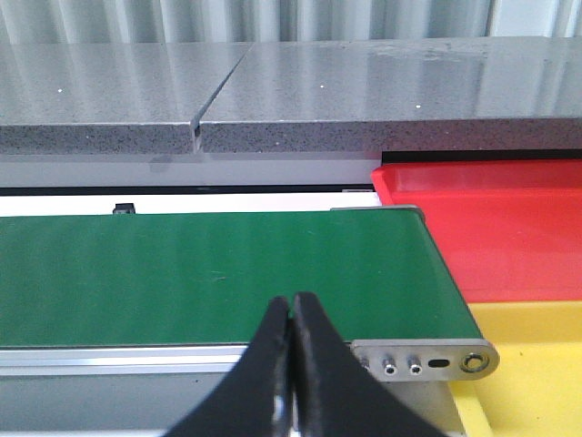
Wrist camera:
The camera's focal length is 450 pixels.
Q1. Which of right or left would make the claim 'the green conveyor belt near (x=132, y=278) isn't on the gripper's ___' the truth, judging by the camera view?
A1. Right

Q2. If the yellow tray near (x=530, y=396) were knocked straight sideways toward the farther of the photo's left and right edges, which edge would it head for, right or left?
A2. Left

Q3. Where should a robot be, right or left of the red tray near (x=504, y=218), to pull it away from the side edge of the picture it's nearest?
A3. Left

